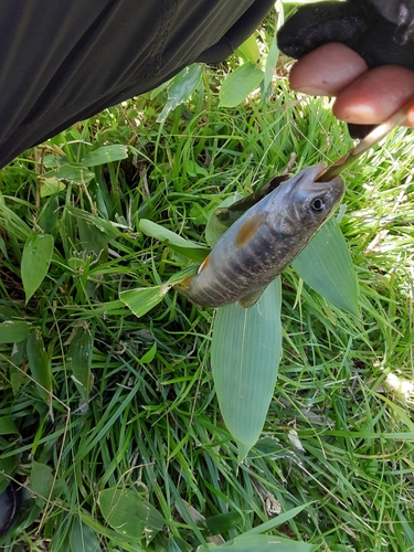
depth from camera for the broad green leaf seen at (246, 363)
(A) 477 mm (B) 883 mm (C) 1635 mm
A
How far back from the lens is the surface at (89, 69)?
(A) 200 mm (B) 105 mm (C) 382 mm
C
Depth of the surface at (131, 351) from the viewer?
(A) 564 mm (B) 299 mm
A
Checking: how far is the surface at (131, 351) from the broad green leaf seen at (246, 363)?
(A) 127 mm (B) 214 mm
A
Checking: how far is the surface at (147, 329) from my camera right now?
(A) 570 mm (B) 1169 mm
A
Distance of the surface at (195, 441) from the lens?
(A) 357 mm (B) 152 mm (C) 233 mm (D) 548 mm
D
